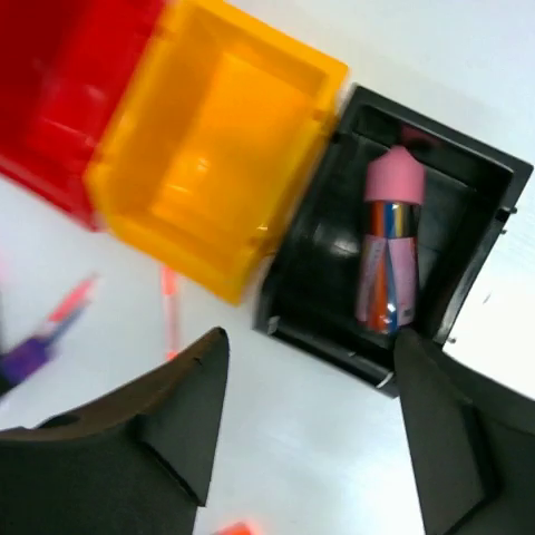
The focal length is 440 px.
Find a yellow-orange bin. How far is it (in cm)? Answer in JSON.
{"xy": [221, 125], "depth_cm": 34.5}
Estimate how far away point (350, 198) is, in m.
0.337
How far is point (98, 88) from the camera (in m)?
0.353
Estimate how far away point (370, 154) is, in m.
0.332
